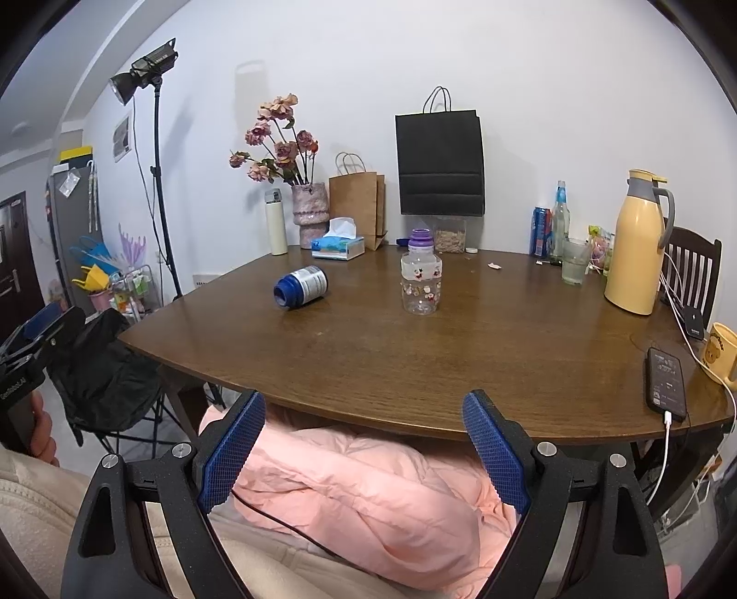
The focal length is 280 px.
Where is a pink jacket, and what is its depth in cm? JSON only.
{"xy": [423, 520], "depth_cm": 21.3}
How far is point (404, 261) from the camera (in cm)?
44.6
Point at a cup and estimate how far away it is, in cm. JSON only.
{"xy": [576, 250], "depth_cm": 53.1}
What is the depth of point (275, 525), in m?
0.27
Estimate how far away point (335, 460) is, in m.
0.27
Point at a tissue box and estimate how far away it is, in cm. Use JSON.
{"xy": [336, 248], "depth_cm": 80.8}
